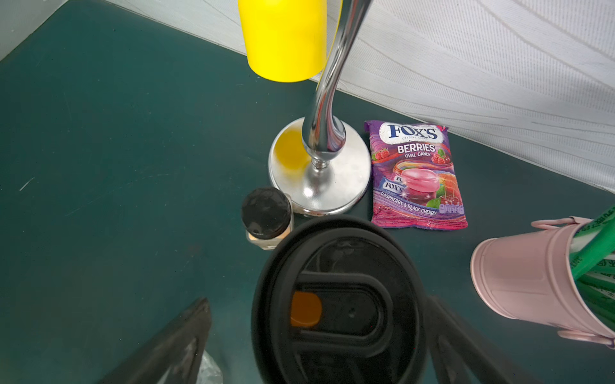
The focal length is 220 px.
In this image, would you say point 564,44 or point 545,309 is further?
point 564,44

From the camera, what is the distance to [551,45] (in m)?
0.235

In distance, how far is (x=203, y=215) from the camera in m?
0.288

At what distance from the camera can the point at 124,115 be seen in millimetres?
327

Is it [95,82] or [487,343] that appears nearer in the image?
[487,343]

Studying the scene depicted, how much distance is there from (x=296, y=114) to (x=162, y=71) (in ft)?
0.768

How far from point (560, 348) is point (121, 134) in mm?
649

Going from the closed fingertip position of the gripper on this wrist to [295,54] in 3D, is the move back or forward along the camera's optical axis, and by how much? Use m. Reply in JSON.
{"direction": "forward", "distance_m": 0.104}

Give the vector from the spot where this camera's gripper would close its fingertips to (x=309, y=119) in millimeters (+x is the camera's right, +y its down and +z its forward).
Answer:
(-3, -109, 103)

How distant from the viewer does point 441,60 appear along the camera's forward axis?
0.942 ft

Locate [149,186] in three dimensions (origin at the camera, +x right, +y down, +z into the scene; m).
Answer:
(-0.223, -0.002, 0.295)

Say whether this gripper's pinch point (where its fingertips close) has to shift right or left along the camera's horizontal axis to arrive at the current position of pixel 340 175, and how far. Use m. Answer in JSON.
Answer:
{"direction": "right", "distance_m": 0.038}

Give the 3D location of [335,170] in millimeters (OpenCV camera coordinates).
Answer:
(32, -23, 299)

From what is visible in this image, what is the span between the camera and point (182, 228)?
0.280m

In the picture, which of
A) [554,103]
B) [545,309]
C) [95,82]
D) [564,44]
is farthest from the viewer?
[95,82]

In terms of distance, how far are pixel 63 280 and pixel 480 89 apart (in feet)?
1.886

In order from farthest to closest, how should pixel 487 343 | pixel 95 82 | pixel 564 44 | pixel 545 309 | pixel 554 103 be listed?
pixel 95 82 > pixel 554 103 > pixel 564 44 > pixel 545 309 > pixel 487 343

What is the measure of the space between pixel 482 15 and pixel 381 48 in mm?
111

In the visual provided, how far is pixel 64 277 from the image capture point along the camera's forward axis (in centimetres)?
25.1

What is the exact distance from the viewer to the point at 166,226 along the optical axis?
280 millimetres

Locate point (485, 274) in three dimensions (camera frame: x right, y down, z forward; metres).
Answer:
(0.215, 0.100, 0.269)

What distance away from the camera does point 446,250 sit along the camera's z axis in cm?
29.9

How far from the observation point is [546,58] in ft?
0.809

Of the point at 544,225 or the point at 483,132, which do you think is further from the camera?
the point at 483,132

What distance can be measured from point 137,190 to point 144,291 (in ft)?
0.405

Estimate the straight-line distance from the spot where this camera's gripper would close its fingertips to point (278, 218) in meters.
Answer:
0.102

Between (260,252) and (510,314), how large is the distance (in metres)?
0.315
